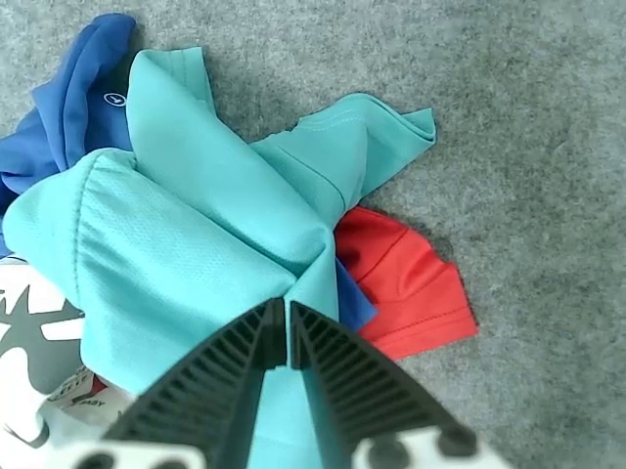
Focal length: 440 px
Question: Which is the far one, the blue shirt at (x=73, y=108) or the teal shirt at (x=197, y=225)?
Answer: It would be the blue shirt.

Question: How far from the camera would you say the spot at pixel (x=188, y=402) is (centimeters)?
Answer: 8.6 centimeters from the camera.

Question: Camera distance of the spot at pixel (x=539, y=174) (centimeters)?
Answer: About 24.9 centimeters.

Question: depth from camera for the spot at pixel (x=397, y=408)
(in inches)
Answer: 3.3 inches or so.

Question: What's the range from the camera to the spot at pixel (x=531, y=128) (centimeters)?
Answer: I'd estimate 24.7 centimeters.

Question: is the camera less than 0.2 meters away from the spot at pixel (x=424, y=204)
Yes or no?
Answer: No

